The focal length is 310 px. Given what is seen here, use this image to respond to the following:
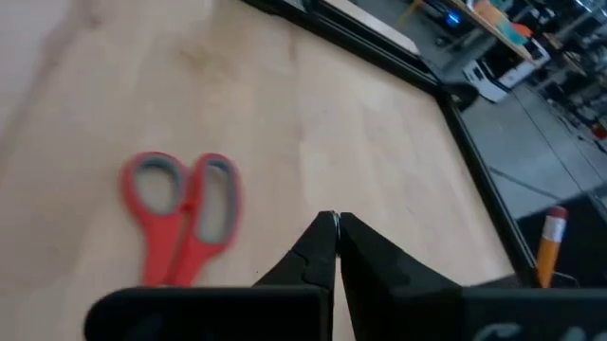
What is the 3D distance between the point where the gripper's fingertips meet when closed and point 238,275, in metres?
0.109

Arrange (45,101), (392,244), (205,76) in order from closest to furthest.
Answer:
(392,244) → (45,101) → (205,76)

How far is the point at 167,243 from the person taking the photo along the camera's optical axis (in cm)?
17.3

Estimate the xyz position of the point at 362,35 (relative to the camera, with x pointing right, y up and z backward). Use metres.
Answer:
(0.092, 0.218, -0.487)

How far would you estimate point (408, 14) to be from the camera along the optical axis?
3.438m

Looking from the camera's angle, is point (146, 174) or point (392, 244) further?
point (146, 174)

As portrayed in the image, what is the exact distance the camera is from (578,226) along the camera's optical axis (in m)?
1.821

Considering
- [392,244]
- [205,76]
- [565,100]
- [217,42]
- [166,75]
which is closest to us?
[392,244]

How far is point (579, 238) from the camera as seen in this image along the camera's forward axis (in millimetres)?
1768

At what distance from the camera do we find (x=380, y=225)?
28.8 centimetres

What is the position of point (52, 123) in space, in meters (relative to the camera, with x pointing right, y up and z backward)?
(-0.151, 0.029, -0.181)

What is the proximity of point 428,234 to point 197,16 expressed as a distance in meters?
0.326

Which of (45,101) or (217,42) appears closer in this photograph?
(45,101)

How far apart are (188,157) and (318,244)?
167 mm

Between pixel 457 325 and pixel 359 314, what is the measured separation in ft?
0.145

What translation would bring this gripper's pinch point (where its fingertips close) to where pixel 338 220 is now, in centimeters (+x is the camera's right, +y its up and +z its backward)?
(0.0, 0.3, 1.2)

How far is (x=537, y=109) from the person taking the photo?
4.233 m

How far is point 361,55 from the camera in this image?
46.0 cm

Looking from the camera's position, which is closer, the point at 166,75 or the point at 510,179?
the point at 166,75

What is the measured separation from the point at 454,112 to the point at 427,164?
170mm

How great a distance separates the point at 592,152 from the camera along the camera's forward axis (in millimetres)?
4055

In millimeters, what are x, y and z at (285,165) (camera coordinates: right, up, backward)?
(-16, 6, -265)

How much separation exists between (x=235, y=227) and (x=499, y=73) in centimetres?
436.1

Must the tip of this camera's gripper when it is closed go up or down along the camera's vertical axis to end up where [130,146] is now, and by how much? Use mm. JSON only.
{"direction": "up", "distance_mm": 35}

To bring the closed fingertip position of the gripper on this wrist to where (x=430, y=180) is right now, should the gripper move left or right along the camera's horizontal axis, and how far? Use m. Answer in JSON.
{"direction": "right", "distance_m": 0.146}

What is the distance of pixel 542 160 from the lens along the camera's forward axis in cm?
355.7

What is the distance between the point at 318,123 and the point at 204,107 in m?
0.119
